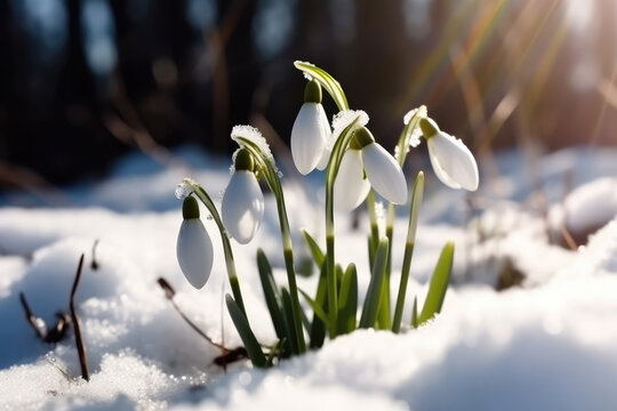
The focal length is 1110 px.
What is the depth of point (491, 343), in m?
0.257
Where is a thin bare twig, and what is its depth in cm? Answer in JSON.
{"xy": [78, 327], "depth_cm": 29.5}
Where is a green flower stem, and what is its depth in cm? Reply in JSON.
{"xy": [393, 211], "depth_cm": 31.5}
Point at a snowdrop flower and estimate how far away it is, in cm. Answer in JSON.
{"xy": [310, 130], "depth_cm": 28.4}
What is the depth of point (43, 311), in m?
0.358
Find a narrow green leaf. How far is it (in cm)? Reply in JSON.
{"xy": [408, 249], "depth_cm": 30.9}
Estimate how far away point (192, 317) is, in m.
0.347
